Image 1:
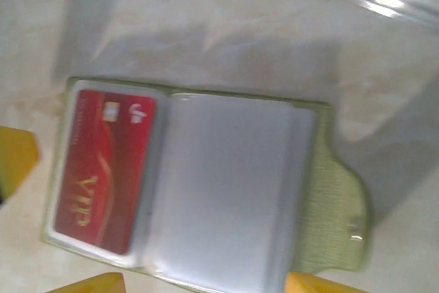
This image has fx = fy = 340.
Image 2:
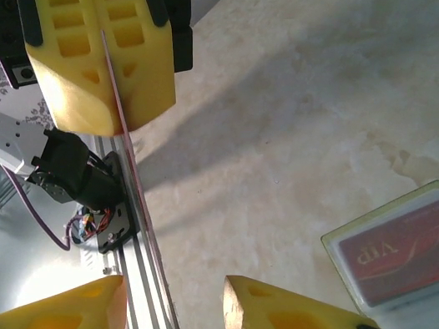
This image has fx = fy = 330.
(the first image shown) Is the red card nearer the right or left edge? left
